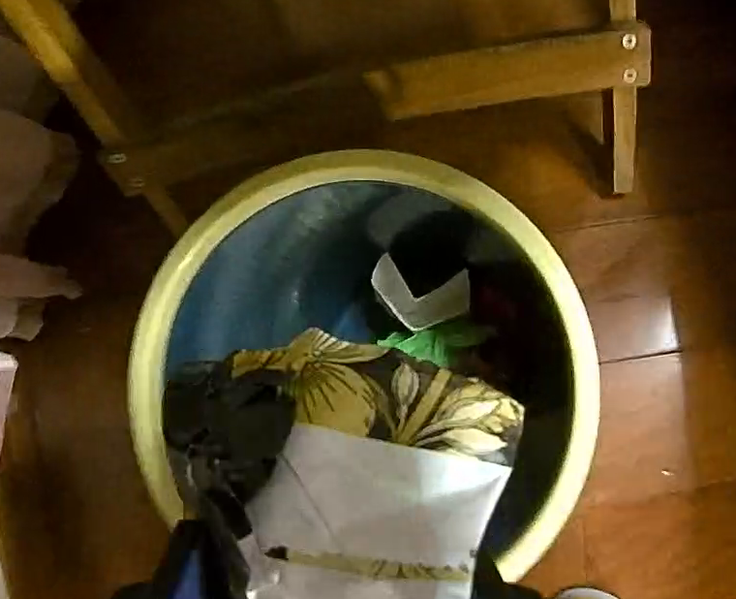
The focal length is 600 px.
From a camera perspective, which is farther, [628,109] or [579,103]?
[579,103]

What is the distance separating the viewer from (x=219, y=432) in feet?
0.343

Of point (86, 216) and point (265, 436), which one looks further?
point (86, 216)

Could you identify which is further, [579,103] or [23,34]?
[579,103]

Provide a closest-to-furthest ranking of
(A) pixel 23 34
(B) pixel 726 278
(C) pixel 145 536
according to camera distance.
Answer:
(A) pixel 23 34 < (B) pixel 726 278 < (C) pixel 145 536

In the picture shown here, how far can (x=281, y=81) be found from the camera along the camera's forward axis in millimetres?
593

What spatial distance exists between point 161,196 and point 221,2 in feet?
1.001

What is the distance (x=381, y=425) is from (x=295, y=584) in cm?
3.2

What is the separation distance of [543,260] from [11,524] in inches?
24.59

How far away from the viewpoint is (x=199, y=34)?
0.624 meters

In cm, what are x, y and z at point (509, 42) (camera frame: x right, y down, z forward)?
(9.7, -17.5, 36.8)

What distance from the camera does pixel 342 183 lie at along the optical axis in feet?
0.983

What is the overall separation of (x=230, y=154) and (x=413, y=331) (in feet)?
0.618

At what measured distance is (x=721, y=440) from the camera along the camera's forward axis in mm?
443

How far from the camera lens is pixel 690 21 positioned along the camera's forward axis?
1.600 ft

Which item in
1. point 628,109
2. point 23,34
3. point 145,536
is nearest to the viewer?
point 23,34

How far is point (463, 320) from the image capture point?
42.1cm

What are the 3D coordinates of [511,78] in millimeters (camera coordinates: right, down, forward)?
(98, -150, 374)

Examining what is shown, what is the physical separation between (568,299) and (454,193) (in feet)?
0.239

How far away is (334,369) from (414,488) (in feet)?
0.085

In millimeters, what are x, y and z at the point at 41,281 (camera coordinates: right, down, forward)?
(-312, -25, 509)

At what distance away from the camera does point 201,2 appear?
630mm

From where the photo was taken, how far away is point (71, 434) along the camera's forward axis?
1.943ft
